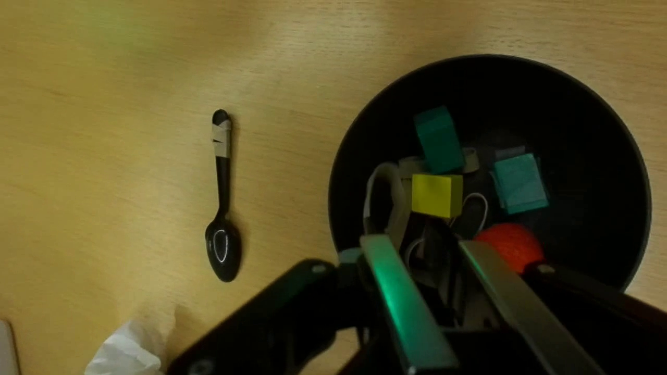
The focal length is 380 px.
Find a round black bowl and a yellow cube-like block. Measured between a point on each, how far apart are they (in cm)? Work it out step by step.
Round black bowl: at (589, 136), depth ~ 21.7 cm
Yellow cube-like block: at (437, 195), depth ~ 26.0 cm
Offset across the image ~ 8.2 cm
Depth offset = 26.0 - 21.7 = 4.3 cm
Straight-line distance = sqrt(offset across the image**2 + depth offset**2) = sqrt(8.2**2 + 4.3**2) = 9.3 cm
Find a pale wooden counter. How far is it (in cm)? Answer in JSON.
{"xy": [292, 78], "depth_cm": 33.9}
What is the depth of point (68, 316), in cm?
41.2
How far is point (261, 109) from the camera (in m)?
0.348
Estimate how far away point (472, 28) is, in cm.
28.9
